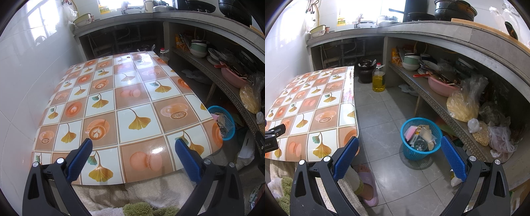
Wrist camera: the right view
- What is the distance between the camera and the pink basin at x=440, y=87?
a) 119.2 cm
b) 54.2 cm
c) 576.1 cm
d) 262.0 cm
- b
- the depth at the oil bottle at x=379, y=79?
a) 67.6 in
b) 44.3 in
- b
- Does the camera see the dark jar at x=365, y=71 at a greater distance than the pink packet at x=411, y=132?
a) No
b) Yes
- b
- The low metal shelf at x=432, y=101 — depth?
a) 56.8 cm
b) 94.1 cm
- a
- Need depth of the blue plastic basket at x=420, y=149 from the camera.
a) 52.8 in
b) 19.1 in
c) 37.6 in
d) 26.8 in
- b
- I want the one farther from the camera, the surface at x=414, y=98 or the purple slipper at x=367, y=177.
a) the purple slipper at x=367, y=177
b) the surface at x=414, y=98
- b
